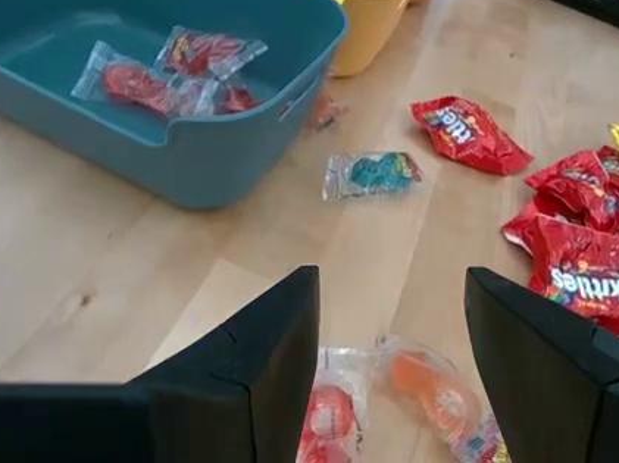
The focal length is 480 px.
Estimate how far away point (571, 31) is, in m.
0.554
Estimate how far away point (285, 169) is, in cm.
29.4
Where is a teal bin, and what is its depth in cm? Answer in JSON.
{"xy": [16, 2], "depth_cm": 28.9}
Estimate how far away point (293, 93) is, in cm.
22.8
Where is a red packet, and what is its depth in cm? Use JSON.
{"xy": [469, 140], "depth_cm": 33.8}
